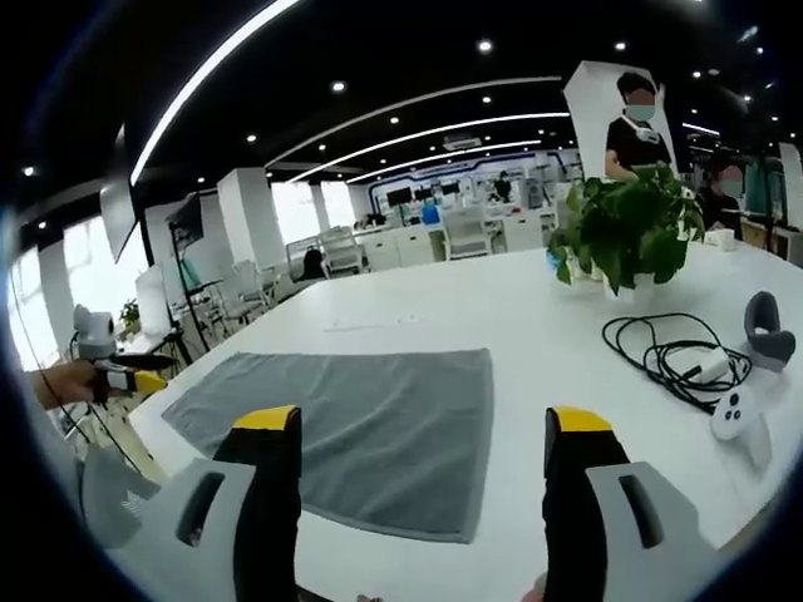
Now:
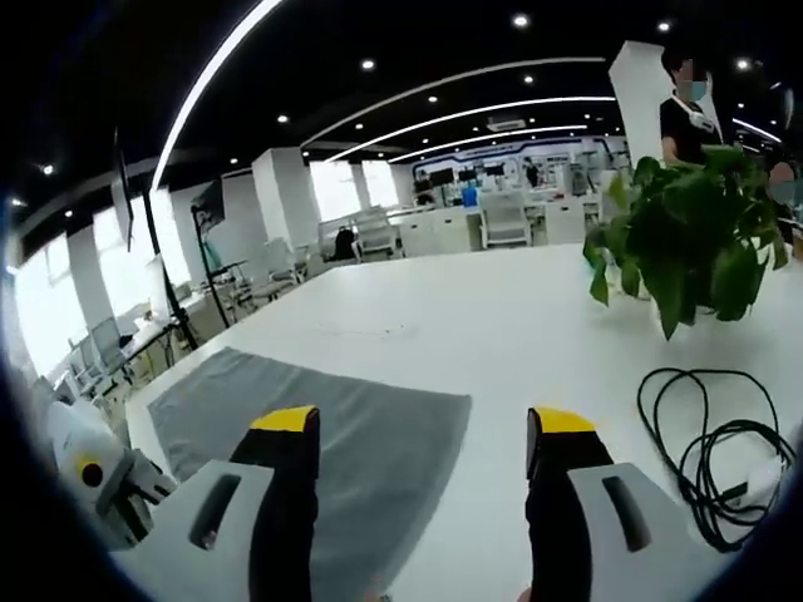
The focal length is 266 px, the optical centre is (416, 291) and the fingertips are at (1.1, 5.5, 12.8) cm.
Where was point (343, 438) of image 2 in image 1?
[389, 402]
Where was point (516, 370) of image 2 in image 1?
[514, 331]
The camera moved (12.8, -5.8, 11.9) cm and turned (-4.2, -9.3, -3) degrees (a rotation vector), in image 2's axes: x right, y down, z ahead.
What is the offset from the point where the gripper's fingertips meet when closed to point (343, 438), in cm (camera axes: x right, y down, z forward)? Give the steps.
In image 1: (389, 402)
Lens distortion: too large to triangulate
Depth by eye ~ 29.2 cm
Right of the camera ~ -9.3 cm
Down from the camera ~ 18.7 cm
Offset = (right, down, depth) - fingertips = (-9.3, 18.7, 29.2) - (1.1, 5.5, 12.8) = (-10.4, 13.2, 16.4) cm
If I closed now, would that point be between the fingertips? no
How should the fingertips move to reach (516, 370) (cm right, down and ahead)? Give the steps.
In image 1: (514, 331)
Lens distortion: too large to triangulate
Depth by eye ~ 34.8 cm
Right of the camera ~ 14.3 cm
Down from the camera ~ 11.3 cm
Offset = (right, down, depth) - fingertips = (14.3, 11.3, 34.8) - (1.1, 5.5, 12.8) = (13.2, 5.8, 22.0) cm
If I closed now, would that point be between the fingertips? no
